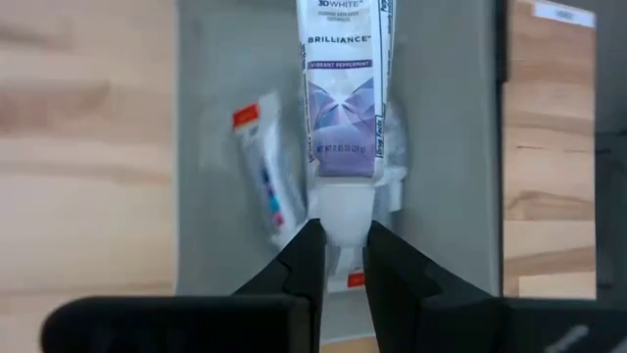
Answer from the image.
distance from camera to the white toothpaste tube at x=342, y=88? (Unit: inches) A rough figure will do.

4 in

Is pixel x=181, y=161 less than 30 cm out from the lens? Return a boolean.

true

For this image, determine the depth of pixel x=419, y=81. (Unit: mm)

188 mm

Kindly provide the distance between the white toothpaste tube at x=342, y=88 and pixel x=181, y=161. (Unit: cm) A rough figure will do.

13 cm

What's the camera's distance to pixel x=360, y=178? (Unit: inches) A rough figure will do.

4 in

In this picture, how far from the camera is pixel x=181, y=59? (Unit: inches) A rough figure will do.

7 in

